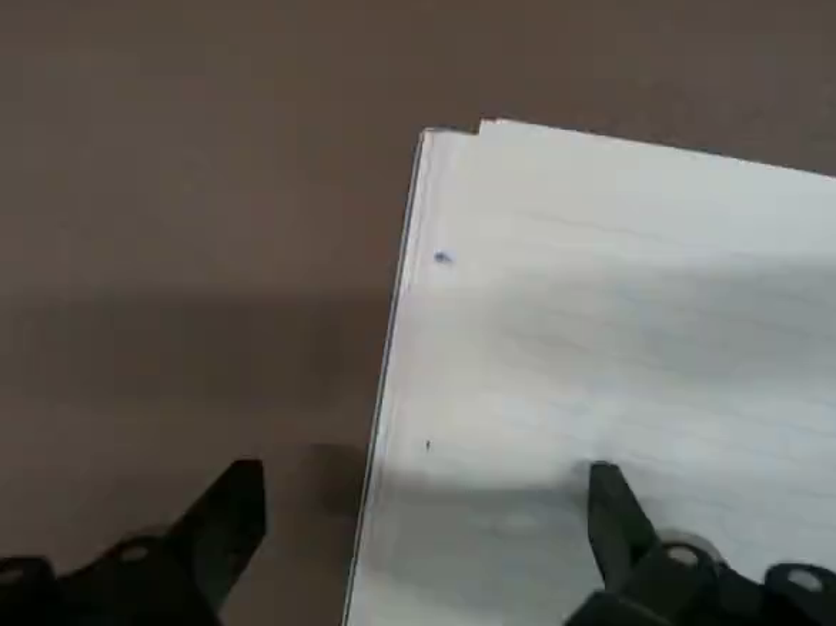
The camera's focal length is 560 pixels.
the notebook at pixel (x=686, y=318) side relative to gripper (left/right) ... right
